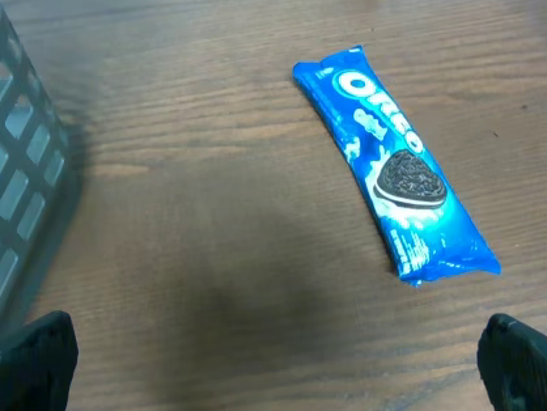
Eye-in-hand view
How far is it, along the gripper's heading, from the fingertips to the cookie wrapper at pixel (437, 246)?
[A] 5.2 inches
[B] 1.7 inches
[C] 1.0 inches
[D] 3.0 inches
[A] 5.2 inches

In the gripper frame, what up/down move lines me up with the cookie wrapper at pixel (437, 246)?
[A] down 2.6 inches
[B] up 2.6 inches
[A] down 2.6 inches

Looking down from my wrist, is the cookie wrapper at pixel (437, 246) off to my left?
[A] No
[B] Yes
[A] No

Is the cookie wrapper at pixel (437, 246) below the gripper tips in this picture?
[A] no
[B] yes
[A] no

